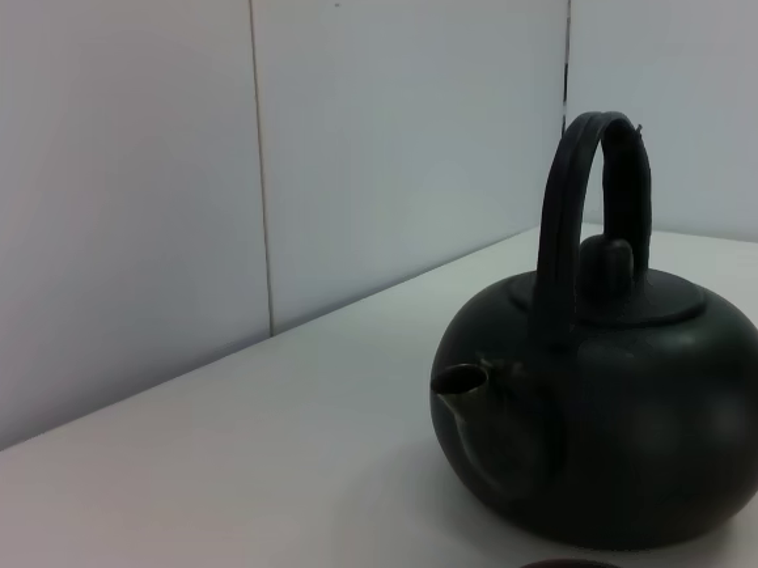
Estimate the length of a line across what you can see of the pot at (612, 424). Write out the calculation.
Real size ≈ 11.9 cm
Edge pixels: (439, 443), (703, 288)
Size in the image = √((703 − 439)² + (443 − 288)²) = 306 px
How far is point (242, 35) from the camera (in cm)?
47.4
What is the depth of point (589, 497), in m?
0.272
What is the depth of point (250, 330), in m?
0.518
